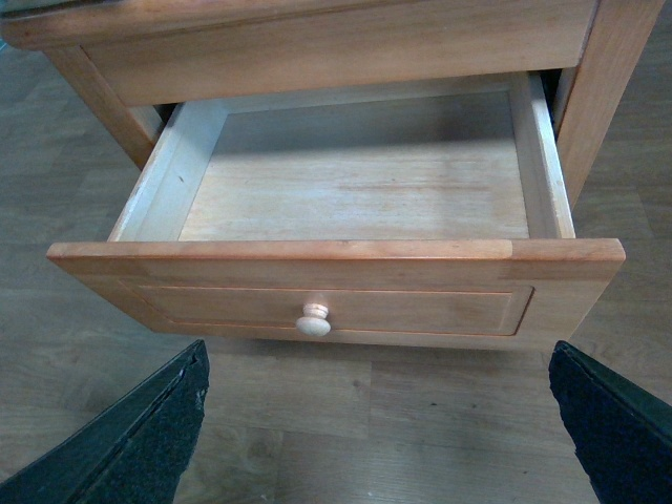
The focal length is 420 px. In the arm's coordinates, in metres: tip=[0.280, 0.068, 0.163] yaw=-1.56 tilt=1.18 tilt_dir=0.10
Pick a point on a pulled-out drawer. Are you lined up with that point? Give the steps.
Pulled-out drawer: pixel (402, 209)
Where the gripper would land if lowered straight down: below the image
Error right in the image ≈ 0.011 m
Error up in the image ≈ 0.227 m
Image right, in the arm's axes = (cos(yaw), sin(yaw)) = (cos(-1.56), sin(-1.56)) = (0.011, -1.000)
Image up, in the arm's axes = (-sin(yaw), cos(yaw)) = (1.000, 0.011)
Move = error right × image right + error up × image up = 0.011 × (0.011, -1.000) + 0.227 × (1.000, 0.011) = (0.227, -0.009) m
New position = tip + move = (0.280, 0.068) + (0.227, -0.009) = (0.507, 0.059) m
Distance to move = √(0.227² + (-0.009)²) = 0.227 m
Lined up (within 0.02 m)? 0.227 ≥ 0.02, so no
